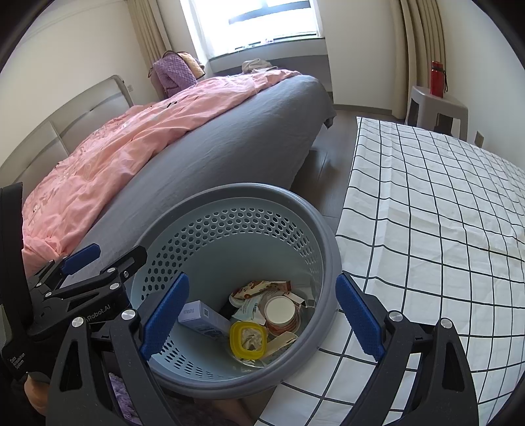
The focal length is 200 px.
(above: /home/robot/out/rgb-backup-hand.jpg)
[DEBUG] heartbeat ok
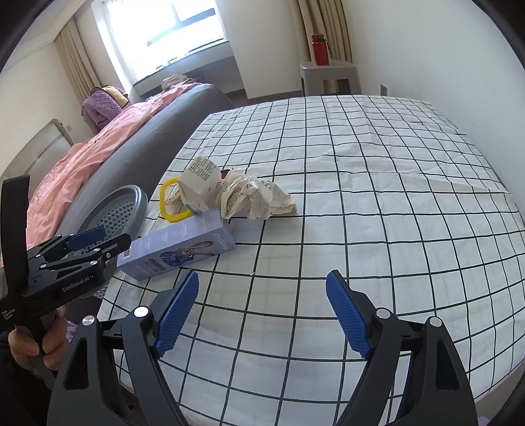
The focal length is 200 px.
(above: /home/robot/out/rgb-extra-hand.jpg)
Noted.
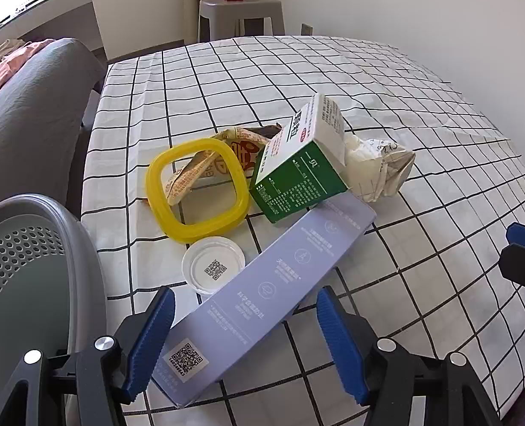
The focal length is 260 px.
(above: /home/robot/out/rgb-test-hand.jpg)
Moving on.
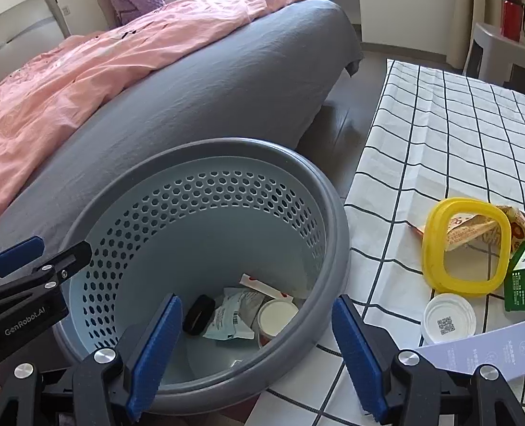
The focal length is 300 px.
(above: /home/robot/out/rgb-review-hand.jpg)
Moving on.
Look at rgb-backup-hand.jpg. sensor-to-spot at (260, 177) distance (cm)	49.0
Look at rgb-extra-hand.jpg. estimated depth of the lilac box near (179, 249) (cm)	20.4
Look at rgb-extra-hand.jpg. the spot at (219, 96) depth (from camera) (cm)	103.5
